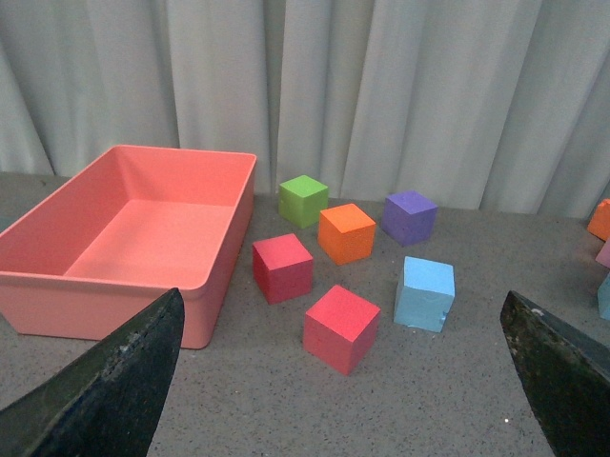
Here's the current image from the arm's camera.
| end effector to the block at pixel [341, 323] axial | 8.5 in |
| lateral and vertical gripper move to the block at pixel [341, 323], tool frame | 1.1 in to the right, then 8.2 in down |
